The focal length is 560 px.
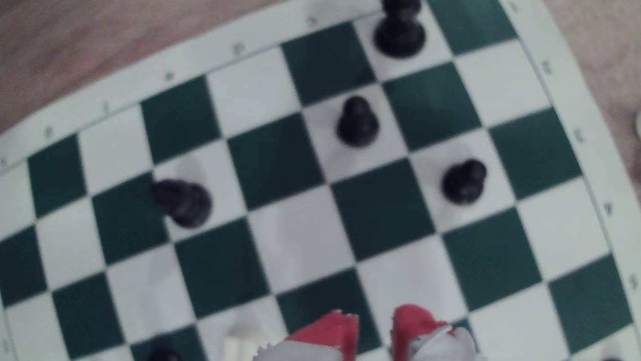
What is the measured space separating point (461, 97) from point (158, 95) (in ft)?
0.48

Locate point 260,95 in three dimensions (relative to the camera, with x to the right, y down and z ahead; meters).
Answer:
(-0.028, -0.040, 0.257)

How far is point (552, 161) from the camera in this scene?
0.773 ft

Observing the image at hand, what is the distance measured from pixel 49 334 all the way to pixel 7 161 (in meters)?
0.10

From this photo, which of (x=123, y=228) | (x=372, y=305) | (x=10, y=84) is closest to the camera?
(x=372, y=305)

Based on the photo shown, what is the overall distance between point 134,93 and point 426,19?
0.490ft

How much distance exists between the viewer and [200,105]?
0.26 meters

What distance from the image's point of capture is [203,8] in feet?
0.90

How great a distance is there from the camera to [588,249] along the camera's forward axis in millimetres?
224

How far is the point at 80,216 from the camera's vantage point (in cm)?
25.3

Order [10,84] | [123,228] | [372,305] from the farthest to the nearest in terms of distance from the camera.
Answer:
[10,84] > [123,228] > [372,305]

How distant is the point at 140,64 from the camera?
27.0 centimetres

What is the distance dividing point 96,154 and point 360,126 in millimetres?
133

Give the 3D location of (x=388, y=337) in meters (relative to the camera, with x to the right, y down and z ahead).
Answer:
(0.028, 0.065, 0.224)

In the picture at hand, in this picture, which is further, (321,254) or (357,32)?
(357,32)

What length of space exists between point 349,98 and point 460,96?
0.180ft

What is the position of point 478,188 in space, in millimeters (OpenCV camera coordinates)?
(63, 3, 220)

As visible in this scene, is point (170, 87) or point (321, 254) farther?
point (170, 87)

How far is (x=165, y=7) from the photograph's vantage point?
0.28 meters

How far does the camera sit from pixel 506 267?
226 millimetres

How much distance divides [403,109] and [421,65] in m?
0.02

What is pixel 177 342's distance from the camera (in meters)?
0.23

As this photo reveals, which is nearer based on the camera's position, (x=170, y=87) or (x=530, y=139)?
(x=530, y=139)
